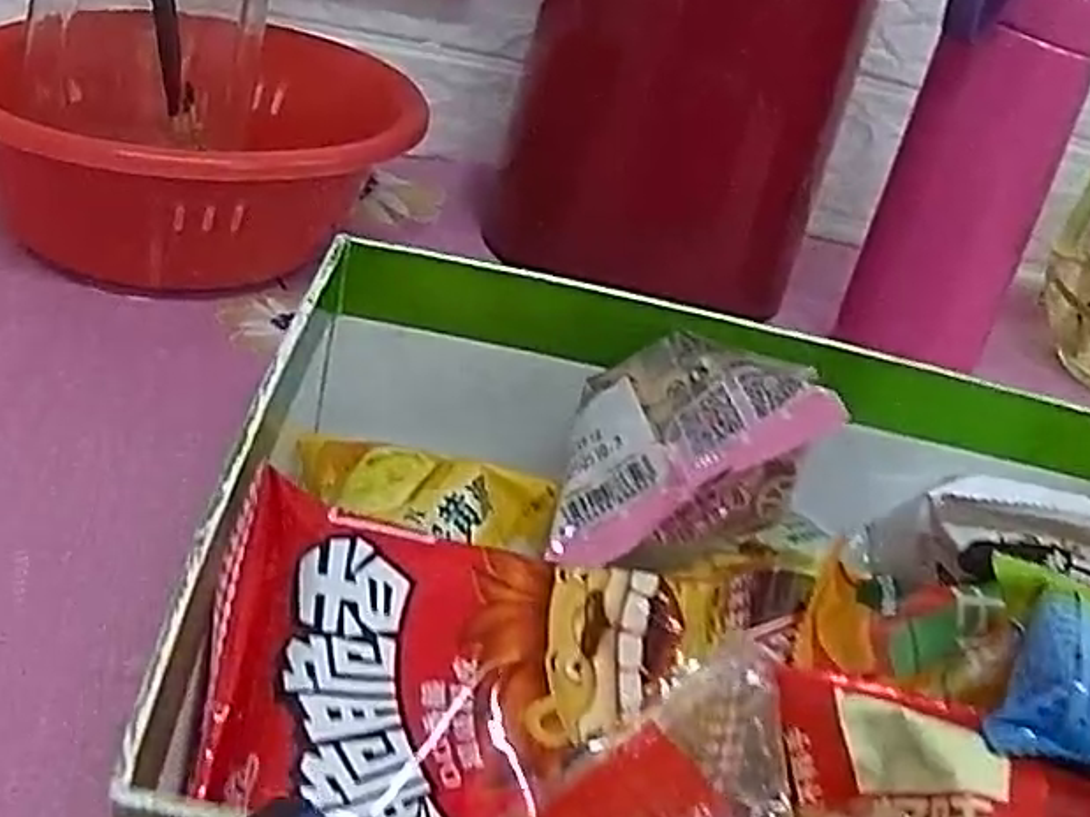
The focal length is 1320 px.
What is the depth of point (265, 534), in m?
0.252
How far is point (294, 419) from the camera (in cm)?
31.7
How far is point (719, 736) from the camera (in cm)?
22.2
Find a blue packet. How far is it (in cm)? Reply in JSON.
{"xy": [1080, 696], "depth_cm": 25.1}
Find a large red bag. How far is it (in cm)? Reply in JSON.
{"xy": [367, 678], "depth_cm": 23.6}
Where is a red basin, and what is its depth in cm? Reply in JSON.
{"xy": [187, 173], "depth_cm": 37.6}
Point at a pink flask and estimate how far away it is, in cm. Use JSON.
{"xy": [999, 136], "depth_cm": 48.2}
